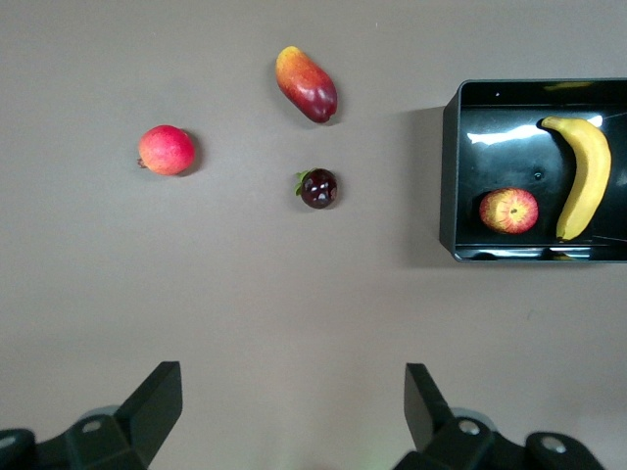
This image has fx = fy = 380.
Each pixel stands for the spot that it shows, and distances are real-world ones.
The distance of the spot at pixel (478, 432) from the spot at pixel (419, 243) is about 54 centimeters.
The distance between the lens and the spot at pixel (590, 302) is 62 centimeters.
The image puts the spot at pixel (419, 243) at a depth of 62 centimeters.
Along the camera's viewing axis, the spot at pixel (52, 48) is 61 centimeters out.
From where the picture was taken, the spot at pixel (400, 37) is about 58 centimeters away.
The camera is separated from the spot at pixel (329, 29) by 59 centimeters.
The range from the camera to the spot at pixel (387, 80) is 59 centimeters.
Along the camera's viewing axis, the spot at pixel (478, 432) is 10 centimeters out.
